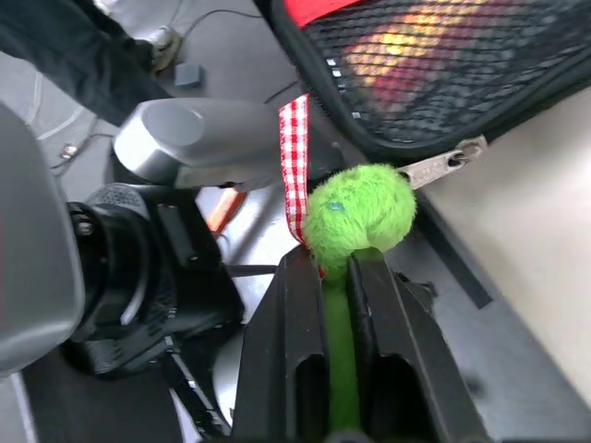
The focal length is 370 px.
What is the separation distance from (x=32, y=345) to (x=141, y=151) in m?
0.20

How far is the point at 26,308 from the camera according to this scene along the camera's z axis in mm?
123

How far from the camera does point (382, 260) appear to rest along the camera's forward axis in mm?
83

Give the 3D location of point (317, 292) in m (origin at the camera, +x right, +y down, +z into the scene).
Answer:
(0.005, 0.014, 0.074)

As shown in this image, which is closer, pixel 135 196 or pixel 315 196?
pixel 315 196

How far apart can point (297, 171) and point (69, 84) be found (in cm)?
100.0

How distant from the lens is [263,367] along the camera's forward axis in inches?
2.46

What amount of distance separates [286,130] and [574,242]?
17.9 centimetres

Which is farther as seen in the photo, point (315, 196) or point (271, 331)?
point (315, 196)

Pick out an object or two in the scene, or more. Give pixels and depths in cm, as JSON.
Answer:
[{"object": "green fuzzy pom-pom", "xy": [360, 208], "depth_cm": 9.3}, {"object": "red-and-white checked ribbon", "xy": [293, 156], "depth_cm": 9.3}]

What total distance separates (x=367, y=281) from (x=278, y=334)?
21 millimetres

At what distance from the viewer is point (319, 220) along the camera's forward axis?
9.1 centimetres

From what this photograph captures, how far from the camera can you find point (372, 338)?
0.210 ft

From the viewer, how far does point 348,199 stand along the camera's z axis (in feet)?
0.31

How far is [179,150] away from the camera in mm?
302

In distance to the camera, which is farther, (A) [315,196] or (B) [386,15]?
(B) [386,15]

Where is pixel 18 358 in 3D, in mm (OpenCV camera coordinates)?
(-95, 48, 125)

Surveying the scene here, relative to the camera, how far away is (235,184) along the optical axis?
39.6 cm
